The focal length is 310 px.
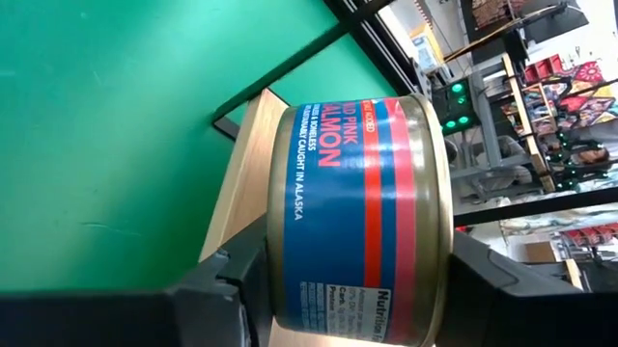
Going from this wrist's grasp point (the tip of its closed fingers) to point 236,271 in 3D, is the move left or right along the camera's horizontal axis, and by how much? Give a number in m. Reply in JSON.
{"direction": "left", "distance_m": 0.025}

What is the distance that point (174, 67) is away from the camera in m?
0.178

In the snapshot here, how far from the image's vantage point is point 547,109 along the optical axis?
285.0 centimetres

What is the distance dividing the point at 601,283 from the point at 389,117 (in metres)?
3.377

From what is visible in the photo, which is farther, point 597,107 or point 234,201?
point 597,107

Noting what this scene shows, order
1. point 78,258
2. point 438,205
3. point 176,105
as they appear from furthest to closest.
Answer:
point 176,105 > point 78,258 > point 438,205

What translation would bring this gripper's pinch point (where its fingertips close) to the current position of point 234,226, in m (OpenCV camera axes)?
(-0.040, 0.003, 0.017)

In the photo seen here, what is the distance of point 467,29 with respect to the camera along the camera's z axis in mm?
4278

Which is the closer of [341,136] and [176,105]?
[341,136]

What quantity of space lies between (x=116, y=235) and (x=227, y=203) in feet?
0.168

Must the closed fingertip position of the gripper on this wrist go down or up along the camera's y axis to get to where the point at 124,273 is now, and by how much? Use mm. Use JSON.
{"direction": "down", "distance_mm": 24}

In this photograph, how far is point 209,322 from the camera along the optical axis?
47 millimetres

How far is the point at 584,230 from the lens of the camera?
10.759ft

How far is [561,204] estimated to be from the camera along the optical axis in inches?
8.48

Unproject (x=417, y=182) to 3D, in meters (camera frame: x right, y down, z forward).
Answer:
(0.027, 0.002, 0.076)

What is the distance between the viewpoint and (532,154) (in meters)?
2.589

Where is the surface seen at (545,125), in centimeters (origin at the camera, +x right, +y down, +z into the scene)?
(215.7, -43.3, 282.9)

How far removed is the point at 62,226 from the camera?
121 millimetres

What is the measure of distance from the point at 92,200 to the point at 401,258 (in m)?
0.126

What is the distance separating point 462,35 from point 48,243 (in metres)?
5.343

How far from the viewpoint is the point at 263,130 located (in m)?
0.153

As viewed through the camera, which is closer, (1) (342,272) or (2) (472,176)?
(1) (342,272)

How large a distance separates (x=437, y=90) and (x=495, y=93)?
0.570 metres

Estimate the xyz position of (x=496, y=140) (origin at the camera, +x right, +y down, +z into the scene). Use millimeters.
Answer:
(1654, -290, 2731)

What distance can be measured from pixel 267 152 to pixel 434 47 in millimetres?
3597

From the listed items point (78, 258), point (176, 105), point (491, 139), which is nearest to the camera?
point (78, 258)

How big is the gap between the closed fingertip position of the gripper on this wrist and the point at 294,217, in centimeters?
3.4
